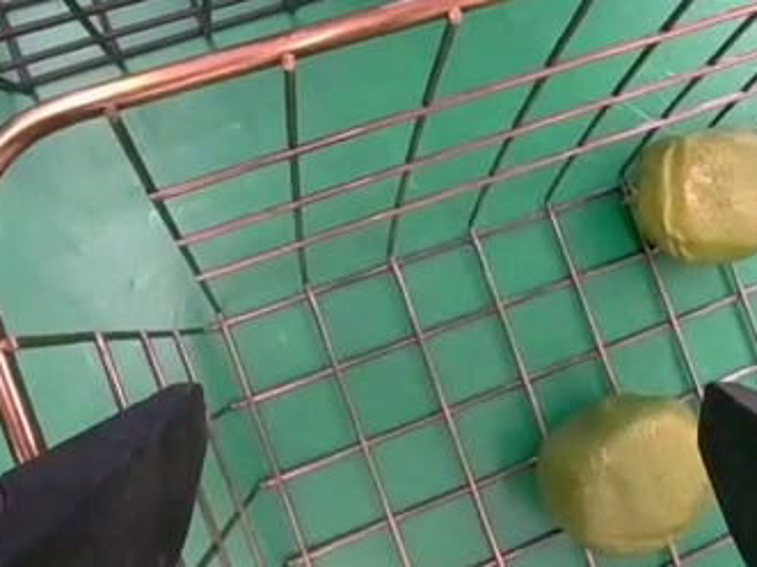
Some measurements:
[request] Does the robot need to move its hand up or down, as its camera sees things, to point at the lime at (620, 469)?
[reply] down
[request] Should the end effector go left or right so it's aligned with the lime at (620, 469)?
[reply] right
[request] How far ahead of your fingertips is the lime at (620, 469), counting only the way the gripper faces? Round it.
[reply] approximately 3 in
